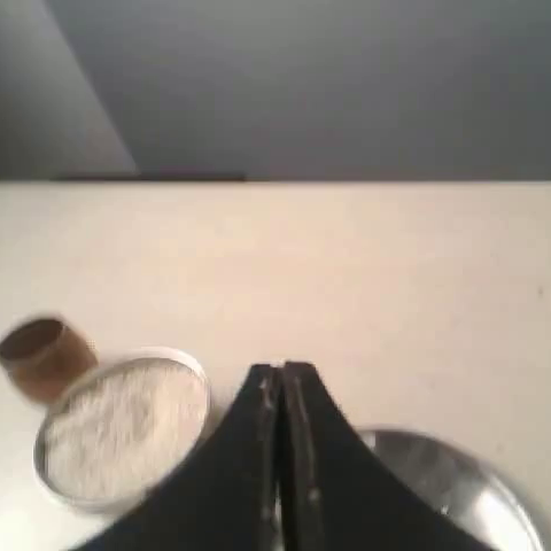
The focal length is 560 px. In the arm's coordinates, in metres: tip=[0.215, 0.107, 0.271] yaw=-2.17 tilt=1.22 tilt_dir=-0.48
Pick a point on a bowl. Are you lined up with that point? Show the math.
Bowl: at (123, 362)
Spot straight below the gripper: below the picture
Error right in the picture ≈ -0.213 m
Error up in the picture ≈ 0.227 m
Picture right, in the arm's axes = (cos(yaw), sin(yaw)) = (cos(-2.17), sin(-2.17)) = (-0.564, -0.826)
Picture up, in the arm's axes = (-sin(yaw), cos(yaw)) = (0.826, -0.564)
Move = error right × picture right + error up × picture up = -0.213 × (-0.564, -0.826) + 0.227 × (0.826, -0.564) = (0.308, 0.048) m
Target = tip + move = (0.215, 0.107) + (0.308, 0.048) = (0.523, 0.155) m
Distance to move = √(0.308² + 0.048²) = 0.312 m
Lined up (within 0.02 m)? 0.312 ≥ 0.02, so no
